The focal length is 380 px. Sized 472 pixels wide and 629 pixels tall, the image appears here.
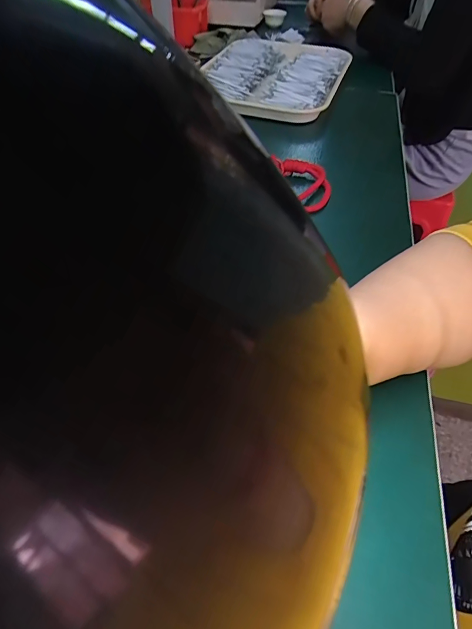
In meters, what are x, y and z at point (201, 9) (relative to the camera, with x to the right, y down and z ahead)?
(-0.074, -0.649, 0.818)

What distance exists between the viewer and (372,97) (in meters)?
0.692

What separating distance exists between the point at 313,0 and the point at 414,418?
1206mm

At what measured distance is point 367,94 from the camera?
68.9 centimetres

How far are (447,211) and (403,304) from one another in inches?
39.82

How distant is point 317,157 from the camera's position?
534 millimetres

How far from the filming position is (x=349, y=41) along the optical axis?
872 mm

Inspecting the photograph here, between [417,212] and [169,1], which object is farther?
[417,212]

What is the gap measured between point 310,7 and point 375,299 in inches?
45.81

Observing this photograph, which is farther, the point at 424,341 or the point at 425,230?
the point at 425,230

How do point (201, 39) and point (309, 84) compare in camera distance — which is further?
point (201, 39)

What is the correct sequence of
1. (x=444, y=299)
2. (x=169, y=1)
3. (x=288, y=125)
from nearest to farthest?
(x=444, y=299)
(x=288, y=125)
(x=169, y=1)

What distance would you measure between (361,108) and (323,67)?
0.131 meters

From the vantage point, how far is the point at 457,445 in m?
1.051

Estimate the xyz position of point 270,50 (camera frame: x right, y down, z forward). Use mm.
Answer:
(64, -493, 719)

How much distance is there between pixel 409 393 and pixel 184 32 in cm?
86.0

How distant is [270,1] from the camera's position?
108.0 cm

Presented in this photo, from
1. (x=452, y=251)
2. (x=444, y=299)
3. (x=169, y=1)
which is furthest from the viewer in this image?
(x=169, y=1)

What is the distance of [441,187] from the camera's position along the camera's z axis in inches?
39.00

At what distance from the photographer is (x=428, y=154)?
3.058ft

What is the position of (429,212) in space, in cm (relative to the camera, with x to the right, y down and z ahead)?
(54.2, -28.7, 107.7)

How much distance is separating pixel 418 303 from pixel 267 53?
67.5 centimetres

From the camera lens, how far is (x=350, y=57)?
0.725 m
